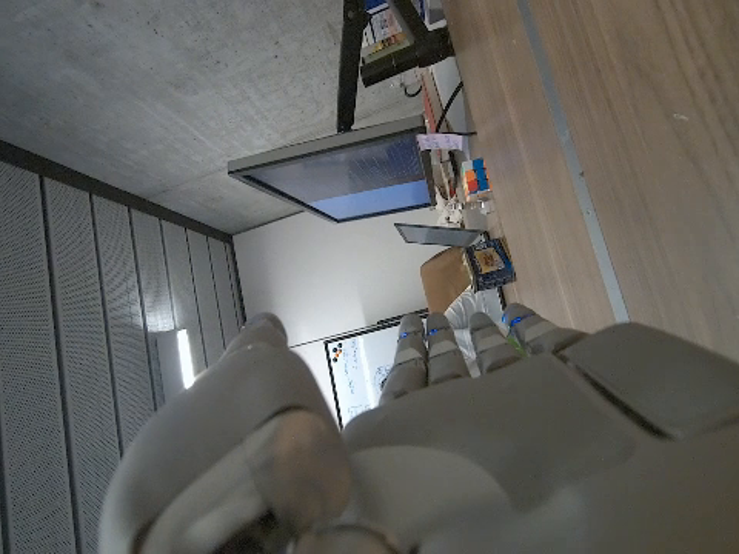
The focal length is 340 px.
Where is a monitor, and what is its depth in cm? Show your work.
Position in the image: (337, 174)
Edges: (272, 193), (428, 159)
Apparent size = √((428 − 272)² + (193 − 159)²) = 160 px
Actual size ≈ 35.7 cm
Depth = focal length × actual size ÷ apparent size = 340 × 35.7 ÷ 160 = 75.9 cm
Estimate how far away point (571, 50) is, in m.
0.219
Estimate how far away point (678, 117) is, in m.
0.150
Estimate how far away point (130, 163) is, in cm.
157.6
